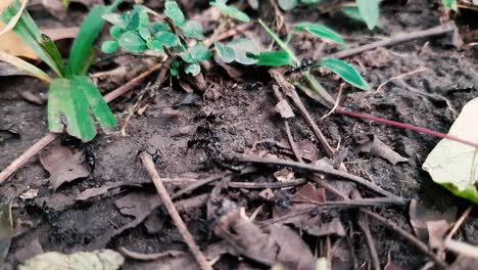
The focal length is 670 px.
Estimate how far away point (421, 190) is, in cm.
31.2
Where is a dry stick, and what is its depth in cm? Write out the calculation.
Location: (321, 172)
Edge pixels: (233, 153), (402, 198)
Size in pixels = sqrt((402 - 233)^2 + (198 - 153)^2) = 175 px
Actual size ≈ 8.0 cm
Distance = focal length * actual size / size in pixels = 670 * 8.0 / 175 = 30.6 cm
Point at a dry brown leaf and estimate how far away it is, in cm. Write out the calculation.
Location: (381, 150)
Edge pixels: (364, 143), (407, 161)
Size in pixels = sqrt((407 - 364)^2 + (161 - 143)^2) = 47 px
Actual size ≈ 2.2 cm
Distance = focal length * actual size / size in pixels = 670 * 2.2 / 47 = 31.4 cm
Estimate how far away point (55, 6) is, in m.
0.39
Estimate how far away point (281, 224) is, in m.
0.29
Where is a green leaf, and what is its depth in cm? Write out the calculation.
Location: (77, 107)
Edge pixels: (50, 88), (111, 128)
Size in pixels = sqrt((111 - 50)^2 + (128 - 88)^2) = 73 px
Actual size ≈ 3.6 cm
Distance = focal length * actual size / size in pixels = 670 * 3.6 / 73 = 33.0 cm
